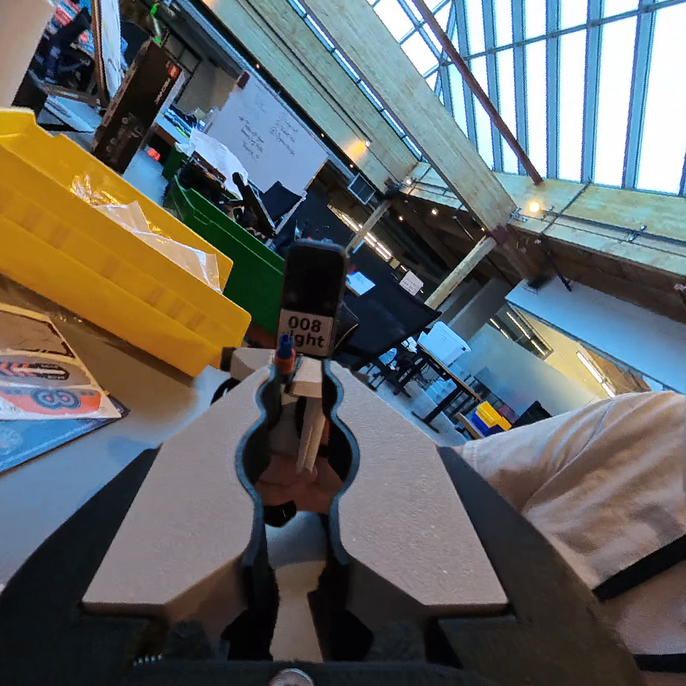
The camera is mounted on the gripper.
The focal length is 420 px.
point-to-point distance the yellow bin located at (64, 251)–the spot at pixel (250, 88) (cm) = 365.1
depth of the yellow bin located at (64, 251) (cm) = 37.3
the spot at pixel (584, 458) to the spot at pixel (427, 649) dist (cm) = 41.0
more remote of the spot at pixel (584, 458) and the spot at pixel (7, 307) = spot at pixel (584, 458)
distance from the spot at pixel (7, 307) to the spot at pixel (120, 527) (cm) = 35.8
